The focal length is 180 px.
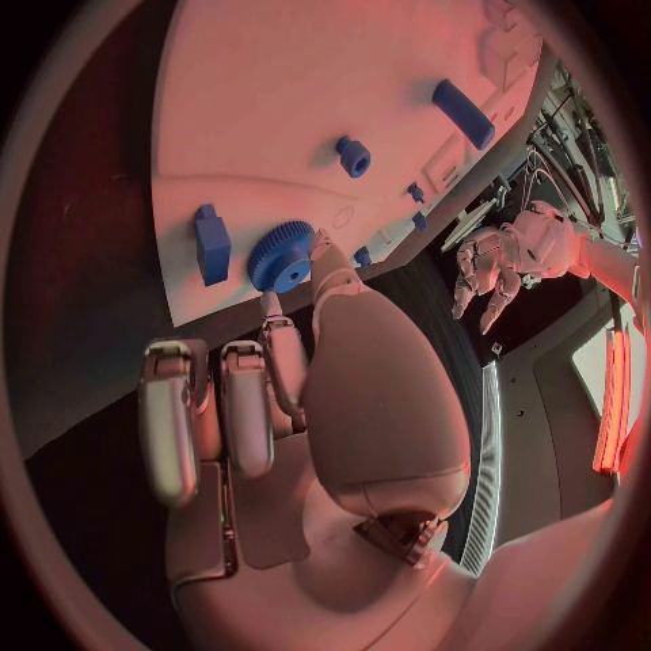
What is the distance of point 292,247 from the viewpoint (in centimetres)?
12.4

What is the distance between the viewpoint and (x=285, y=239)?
0.115 m

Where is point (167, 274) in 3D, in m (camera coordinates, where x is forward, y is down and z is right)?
(0.082, -0.023, -0.089)

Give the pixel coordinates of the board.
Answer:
[271,82]

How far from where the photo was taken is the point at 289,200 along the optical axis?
0.100m

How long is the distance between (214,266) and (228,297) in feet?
0.257

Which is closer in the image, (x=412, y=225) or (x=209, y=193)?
(x=209, y=193)

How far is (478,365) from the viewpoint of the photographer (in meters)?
1.937

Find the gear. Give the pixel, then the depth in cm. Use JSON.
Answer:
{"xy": [281, 257], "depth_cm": 12.4}

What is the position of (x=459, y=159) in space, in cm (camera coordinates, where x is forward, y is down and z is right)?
(15.1, -16.5, 17.2)

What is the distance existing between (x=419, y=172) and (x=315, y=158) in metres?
0.150

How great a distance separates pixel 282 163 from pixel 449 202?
421 mm

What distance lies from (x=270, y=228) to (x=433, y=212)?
349 millimetres

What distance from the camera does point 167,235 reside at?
0.216ft

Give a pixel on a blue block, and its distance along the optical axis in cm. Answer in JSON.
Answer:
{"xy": [210, 243], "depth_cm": 6.4}

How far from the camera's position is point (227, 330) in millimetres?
202

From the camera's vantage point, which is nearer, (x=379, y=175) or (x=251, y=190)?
(x=251, y=190)

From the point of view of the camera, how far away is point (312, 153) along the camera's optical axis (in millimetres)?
70

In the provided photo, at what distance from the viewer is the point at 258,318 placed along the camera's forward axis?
0.764 ft

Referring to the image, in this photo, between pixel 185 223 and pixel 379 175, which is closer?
pixel 185 223
